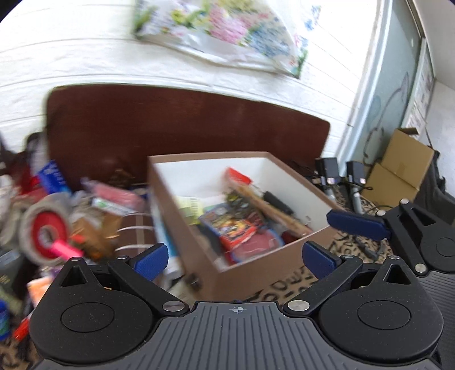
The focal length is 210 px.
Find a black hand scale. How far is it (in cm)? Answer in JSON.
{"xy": [276, 201], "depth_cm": 47.6}
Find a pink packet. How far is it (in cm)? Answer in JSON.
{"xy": [113, 195], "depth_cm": 32.4}
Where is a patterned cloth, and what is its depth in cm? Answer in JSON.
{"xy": [287, 288], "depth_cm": 33.4}
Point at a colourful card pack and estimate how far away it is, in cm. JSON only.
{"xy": [231, 224], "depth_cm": 37.0}
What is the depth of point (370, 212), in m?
0.658
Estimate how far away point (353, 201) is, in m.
0.626
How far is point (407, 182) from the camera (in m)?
1.005
